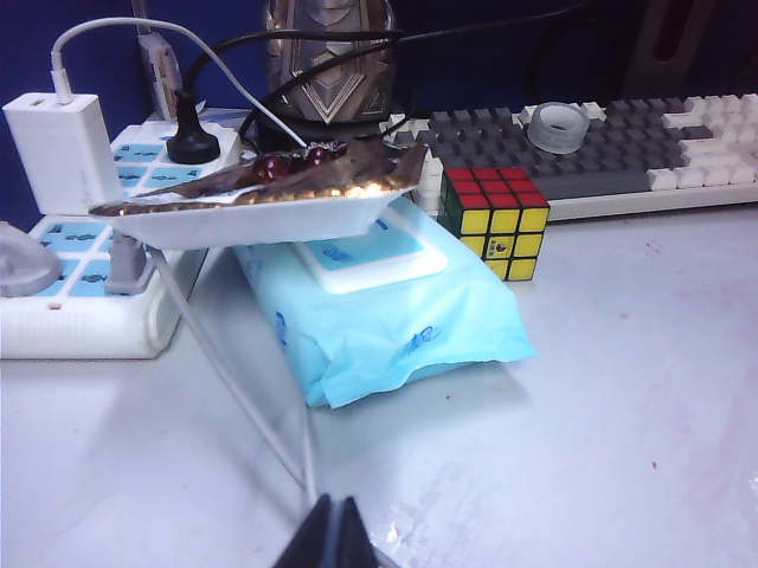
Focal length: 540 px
Prompt: Estimate the camera's range to the pale blue soft packet near (353, 346).
Response: approximately 23.7 cm

Prompt: From the tips of the fingers, how far forward along the approach axis is the power strip near (72, 320)?
Response: approximately 16.3 cm

Prompt: What left-right shift would put the TCP in line with the power strip near (72, 320)?
Response: 15.1 cm to the left

